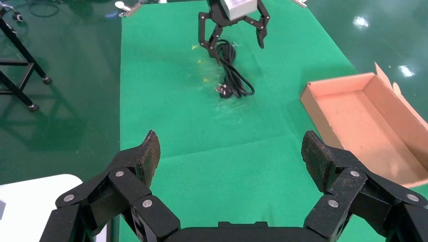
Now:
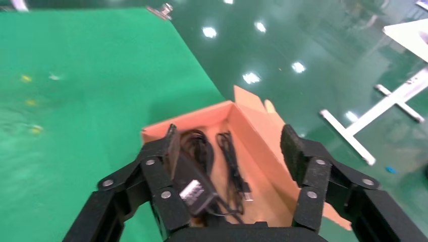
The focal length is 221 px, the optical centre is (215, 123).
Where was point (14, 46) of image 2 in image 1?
[210, 23]
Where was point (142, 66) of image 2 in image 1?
[291, 42]
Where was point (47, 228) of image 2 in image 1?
[248, 132]
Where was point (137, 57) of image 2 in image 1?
[287, 35]
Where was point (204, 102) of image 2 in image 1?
[342, 74]
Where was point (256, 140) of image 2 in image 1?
[396, 105]
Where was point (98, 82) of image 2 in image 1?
[263, 51]
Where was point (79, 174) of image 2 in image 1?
[261, 107]
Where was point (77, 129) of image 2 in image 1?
[255, 79]
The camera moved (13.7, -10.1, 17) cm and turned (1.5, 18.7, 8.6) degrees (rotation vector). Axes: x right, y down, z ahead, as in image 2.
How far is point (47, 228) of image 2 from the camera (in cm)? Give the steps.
Match in image 1: (248, 132)
Lens distortion: small
Corrected for the turn = (248, 132) rotated by (-1.5, -18.7, -8.6) degrees = (177, 138)
Parallax in x = 177 - 47 = 130 px
Pixels from centre = 177 - 215 = -38 px
Depth = (focal length * move right - pixels from centre * move ahead) / parallax = (221 * 13.7 - (-38) * 17) / 130 = (3027.7 - (-646)) / 130 = 3673.7 / 130 = 28.3 cm
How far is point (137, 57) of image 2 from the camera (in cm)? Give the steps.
Match in image 1: (287, 35)
Lens distortion: small
Corrected for the turn = (287, 35) rotated by (-1.5, -18.7, -8.6) degrees = (200, 41)
Parallax in x = 200 - 137 = 63 px
Pixels from centre = 200 - 215 = -15 px
Depth = (focal length * move right - pixels from centre * move ahead) / parallax = (221 * 13.7 - (-15) * 17) / 63 = (3027.7 - (-255)) / 63 = 3282.7 / 63 = 52.1 cm
